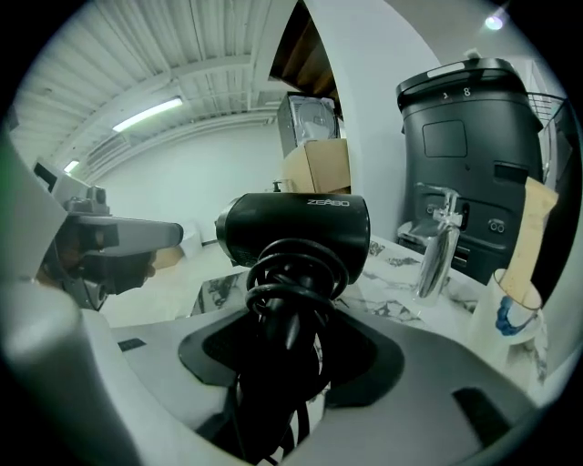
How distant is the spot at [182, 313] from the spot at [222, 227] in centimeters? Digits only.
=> 17.8
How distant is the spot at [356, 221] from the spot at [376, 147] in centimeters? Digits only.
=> 71.1
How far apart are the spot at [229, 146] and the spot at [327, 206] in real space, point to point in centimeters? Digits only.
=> 319.0
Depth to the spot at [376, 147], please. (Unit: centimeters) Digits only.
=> 53.9
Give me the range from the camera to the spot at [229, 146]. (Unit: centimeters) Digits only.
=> 236.3
